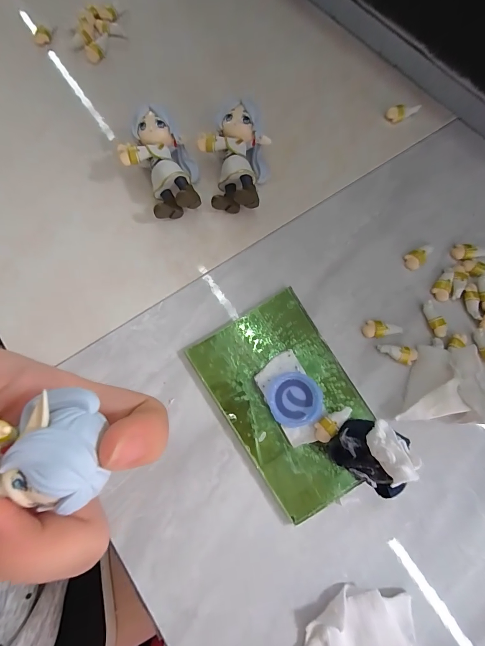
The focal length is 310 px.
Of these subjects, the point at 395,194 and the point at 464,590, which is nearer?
the point at 464,590

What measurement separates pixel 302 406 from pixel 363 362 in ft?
0.145

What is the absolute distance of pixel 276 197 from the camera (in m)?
0.193

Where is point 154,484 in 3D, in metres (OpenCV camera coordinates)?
(-0.043, 0.079, 0.152)

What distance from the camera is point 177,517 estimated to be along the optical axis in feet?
0.489

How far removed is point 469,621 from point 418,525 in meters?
0.043

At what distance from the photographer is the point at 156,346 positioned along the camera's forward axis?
16.9 cm

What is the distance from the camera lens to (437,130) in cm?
21.4

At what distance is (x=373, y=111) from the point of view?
212 mm

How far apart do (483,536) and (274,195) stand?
215mm

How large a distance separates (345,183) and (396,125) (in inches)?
2.39

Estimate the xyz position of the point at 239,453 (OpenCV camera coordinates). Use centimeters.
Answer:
(-0.1, 6.7, 15.7)

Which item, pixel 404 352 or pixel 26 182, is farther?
pixel 26 182

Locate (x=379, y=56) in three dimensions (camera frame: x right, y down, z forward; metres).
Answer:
(0.100, -0.194, 0.224)

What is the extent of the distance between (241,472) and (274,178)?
17.2cm

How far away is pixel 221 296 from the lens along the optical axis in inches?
6.94

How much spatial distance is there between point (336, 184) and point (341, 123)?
0.045 meters

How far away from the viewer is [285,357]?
16.4cm

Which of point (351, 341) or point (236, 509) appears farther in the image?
point (351, 341)

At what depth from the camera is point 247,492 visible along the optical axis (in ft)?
0.502

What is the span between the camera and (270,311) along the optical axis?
17.3 cm
